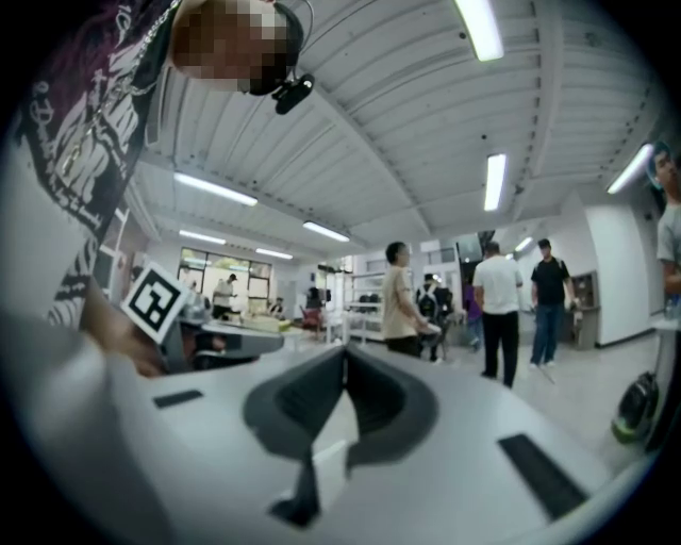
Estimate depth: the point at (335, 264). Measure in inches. I'd estimate 235.9 in.
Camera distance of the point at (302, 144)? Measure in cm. 163.0 cm, roughly.
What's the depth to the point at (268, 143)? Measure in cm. Depth: 155.0 cm.
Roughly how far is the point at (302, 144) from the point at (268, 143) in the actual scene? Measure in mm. Best guess: 428 mm.
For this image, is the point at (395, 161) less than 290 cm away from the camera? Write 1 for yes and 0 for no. 1
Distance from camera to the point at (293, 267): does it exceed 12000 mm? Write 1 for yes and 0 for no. 0
